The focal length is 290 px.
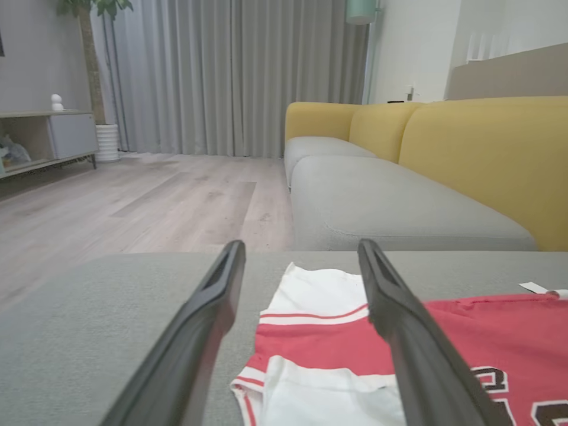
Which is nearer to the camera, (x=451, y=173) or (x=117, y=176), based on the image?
(x=451, y=173)

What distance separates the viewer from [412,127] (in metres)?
1.497

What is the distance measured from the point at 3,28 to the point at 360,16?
2.904 m

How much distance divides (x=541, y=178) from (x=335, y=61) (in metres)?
3.164

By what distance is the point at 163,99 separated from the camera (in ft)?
11.380

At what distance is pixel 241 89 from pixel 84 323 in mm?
3539

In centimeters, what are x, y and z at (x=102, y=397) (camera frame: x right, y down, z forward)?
(-13.7, 13.9, 21.2)

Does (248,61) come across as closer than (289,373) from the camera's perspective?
No

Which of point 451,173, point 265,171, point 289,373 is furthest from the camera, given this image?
point 265,171

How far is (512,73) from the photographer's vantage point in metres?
1.212

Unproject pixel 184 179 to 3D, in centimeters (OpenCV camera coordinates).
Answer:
(-80.9, -27.3, 242.1)

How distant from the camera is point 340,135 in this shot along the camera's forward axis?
2759mm

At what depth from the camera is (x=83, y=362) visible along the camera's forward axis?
0.799ft

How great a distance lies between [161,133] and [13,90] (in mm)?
1517

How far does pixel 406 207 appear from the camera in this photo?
728 mm

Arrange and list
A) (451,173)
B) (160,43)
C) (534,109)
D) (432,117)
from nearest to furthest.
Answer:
(534,109)
(451,173)
(432,117)
(160,43)

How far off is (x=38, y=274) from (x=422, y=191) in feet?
4.402

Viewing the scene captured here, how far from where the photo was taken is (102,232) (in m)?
1.393

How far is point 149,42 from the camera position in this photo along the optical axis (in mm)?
3286

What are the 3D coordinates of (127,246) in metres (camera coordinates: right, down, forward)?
(-0.670, 0.144, 1.259)

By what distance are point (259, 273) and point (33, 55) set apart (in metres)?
3.045

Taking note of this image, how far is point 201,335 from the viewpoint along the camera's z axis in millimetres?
68
